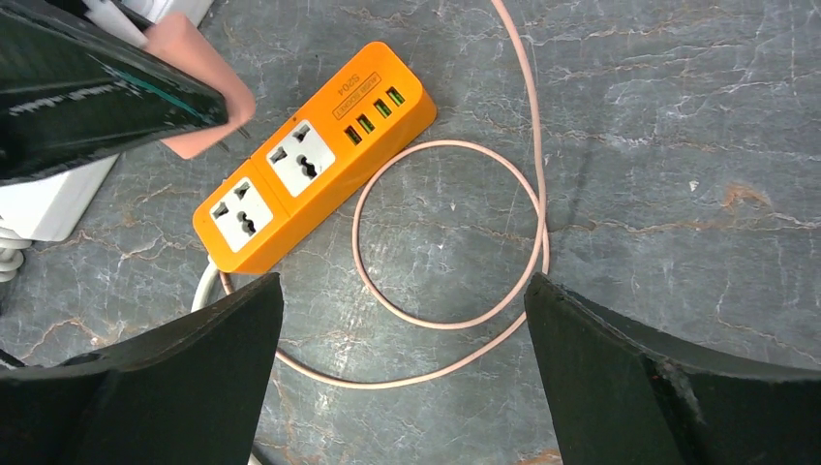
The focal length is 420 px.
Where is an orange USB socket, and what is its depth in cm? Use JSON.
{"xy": [369, 111], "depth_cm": 22.9}
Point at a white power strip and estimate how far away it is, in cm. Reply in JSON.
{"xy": [44, 203], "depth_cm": 29.6}
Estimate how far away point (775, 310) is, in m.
0.196
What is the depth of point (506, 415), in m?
0.223
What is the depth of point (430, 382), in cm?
23.6
